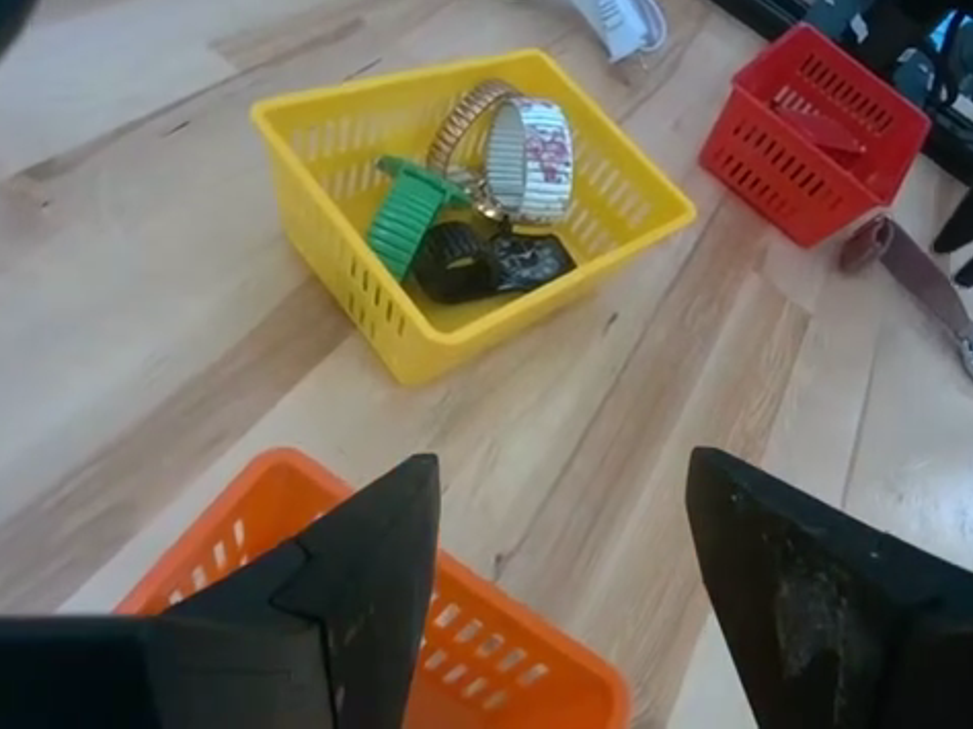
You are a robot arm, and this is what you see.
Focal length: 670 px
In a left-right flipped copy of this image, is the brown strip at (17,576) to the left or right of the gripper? right
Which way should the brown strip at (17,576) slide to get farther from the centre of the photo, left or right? left
